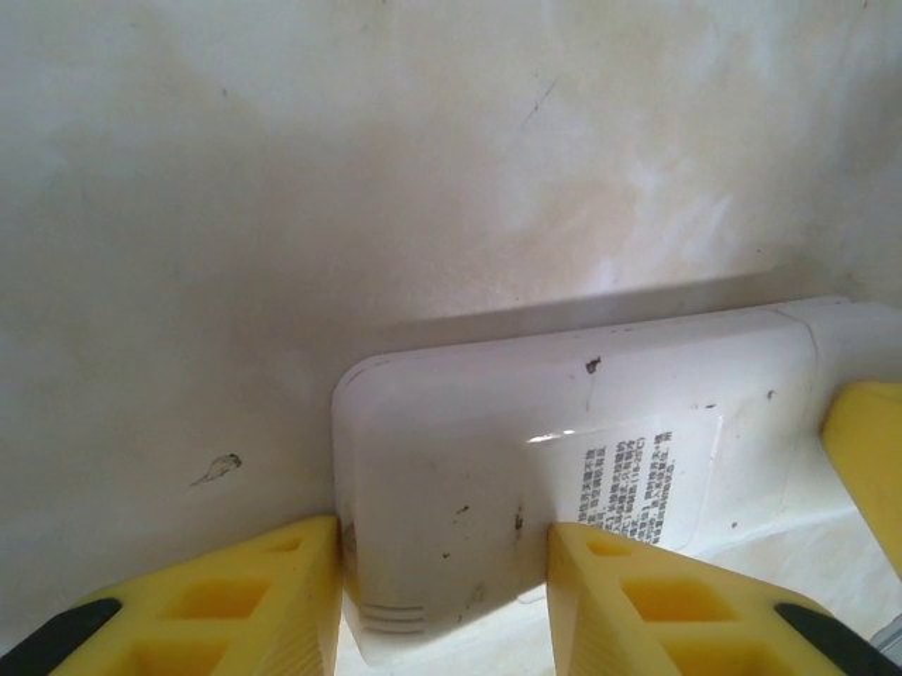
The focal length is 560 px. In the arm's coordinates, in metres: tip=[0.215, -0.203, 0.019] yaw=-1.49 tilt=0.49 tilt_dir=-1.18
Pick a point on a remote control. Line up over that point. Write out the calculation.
Remote control: at (564, 451)
Going straight down, the gripper lands at: (446, 544)
Error right in the picture ≈ 0.016 m
Error up in the picture ≈ 0.020 m
Picture right, in the arm's axes = (cos(yaw), sin(yaw)) = (cos(-1.49), sin(-1.49)) = (0.081, -0.997)
Picture up, in the arm's axes = (-sin(yaw), cos(yaw)) = (0.997, 0.081)
Move = error right × picture right + error up × picture up = 0.016 × (0.081, -0.997) + 0.020 × (0.997, 0.081) = (0.021, -0.014) m
New position = tip + move = (0.215, -0.203) + (0.021, -0.014) = (0.236, -0.217) m
Distance to move = √(0.021² + (-0.014)²) = 0.025 m
Lined up before the move (within 0.02 m)? 0.025 ≥ 0.02, so no
